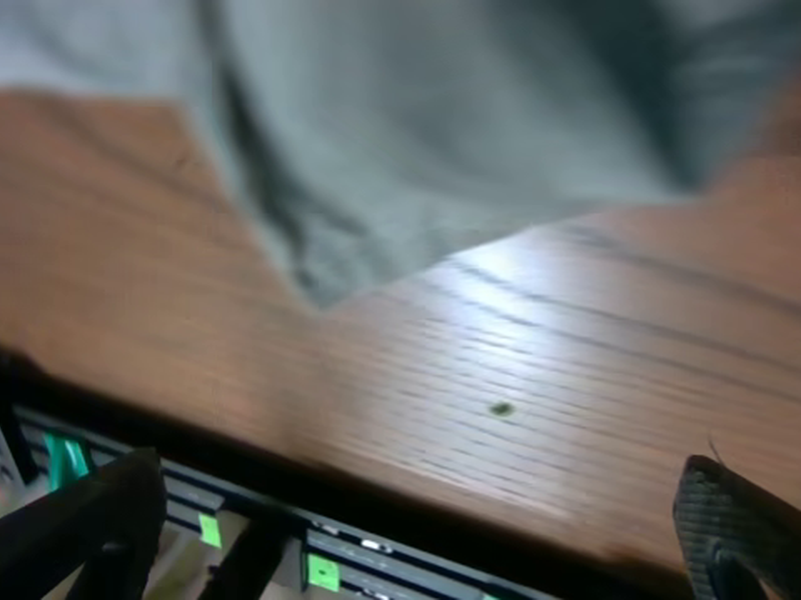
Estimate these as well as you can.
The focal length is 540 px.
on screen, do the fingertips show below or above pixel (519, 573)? above
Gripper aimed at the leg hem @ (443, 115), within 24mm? no
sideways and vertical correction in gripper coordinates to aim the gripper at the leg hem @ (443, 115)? right: 6mm and up: 53mm
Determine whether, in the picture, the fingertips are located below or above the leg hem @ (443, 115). below
